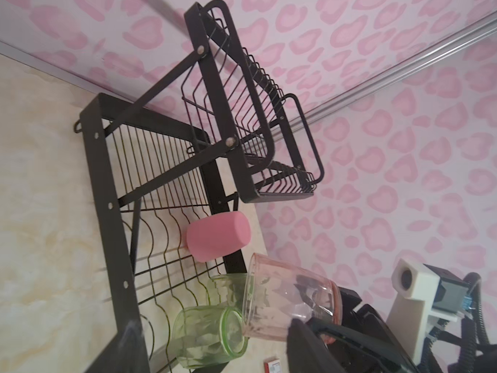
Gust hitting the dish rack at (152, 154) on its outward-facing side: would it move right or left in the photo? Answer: right
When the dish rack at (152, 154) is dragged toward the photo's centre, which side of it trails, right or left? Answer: left
